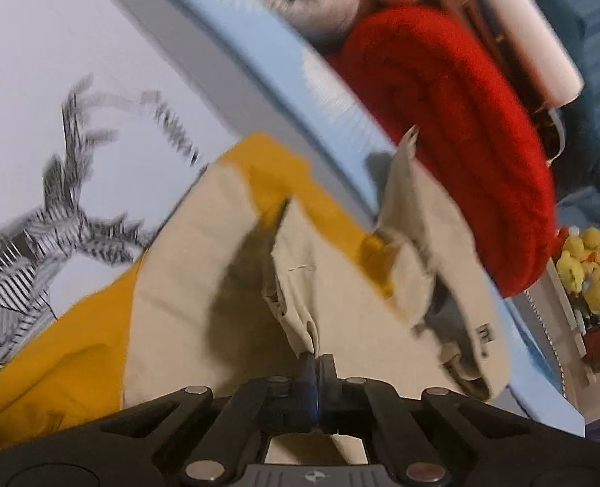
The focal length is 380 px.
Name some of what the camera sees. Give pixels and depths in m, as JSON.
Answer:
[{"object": "jacket", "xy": [188, 278], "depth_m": 0.189}]

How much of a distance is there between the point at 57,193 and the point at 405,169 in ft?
1.285

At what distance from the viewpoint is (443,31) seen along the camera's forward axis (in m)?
0.463

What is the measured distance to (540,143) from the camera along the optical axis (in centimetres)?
58.3

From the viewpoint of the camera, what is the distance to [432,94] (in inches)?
19.90

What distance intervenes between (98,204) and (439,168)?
1.677 ft

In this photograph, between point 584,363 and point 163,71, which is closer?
point 163,71

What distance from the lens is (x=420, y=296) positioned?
0.338 m

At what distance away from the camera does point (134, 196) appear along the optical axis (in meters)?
0.223

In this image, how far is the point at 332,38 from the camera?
20.31 inches

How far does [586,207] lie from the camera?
1451 millimetres

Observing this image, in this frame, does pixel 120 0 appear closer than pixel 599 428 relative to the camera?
Yes

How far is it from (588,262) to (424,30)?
1.199 meters

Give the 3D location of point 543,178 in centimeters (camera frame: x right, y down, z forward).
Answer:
(38.9, -11.2, 50.8)

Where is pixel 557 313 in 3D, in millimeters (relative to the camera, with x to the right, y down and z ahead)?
(906, 233, 1080)

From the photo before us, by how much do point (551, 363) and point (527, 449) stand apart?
1.232 metres

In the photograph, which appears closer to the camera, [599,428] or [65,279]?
[65,279]

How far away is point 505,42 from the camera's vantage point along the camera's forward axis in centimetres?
51.3
